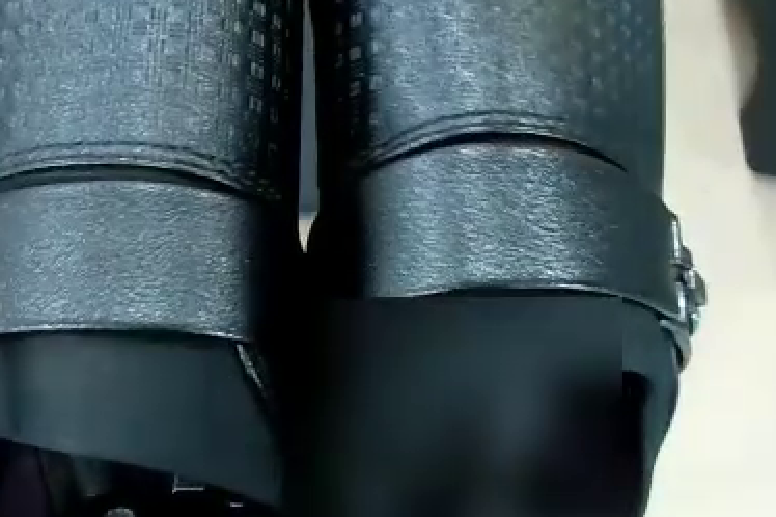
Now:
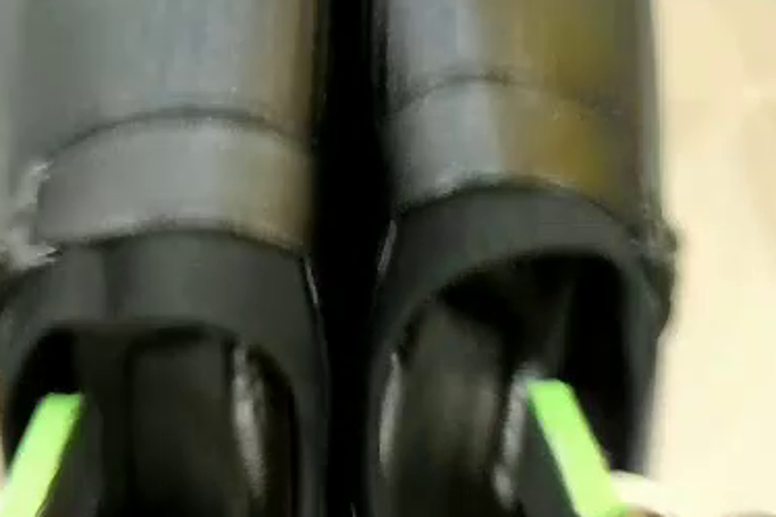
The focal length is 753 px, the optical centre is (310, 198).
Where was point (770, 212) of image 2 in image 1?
hidden
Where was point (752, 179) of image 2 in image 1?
out of view
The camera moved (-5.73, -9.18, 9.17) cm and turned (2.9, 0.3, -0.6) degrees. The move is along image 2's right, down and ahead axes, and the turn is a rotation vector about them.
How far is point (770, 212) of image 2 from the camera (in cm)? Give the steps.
In image 1: hidden, so can't triangulate
Depth by eye ≈ 31.9 cm
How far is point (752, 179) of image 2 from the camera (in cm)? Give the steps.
In image 1: out of view, so can't triangulate
Depth by eye ≈ 32.2 cm
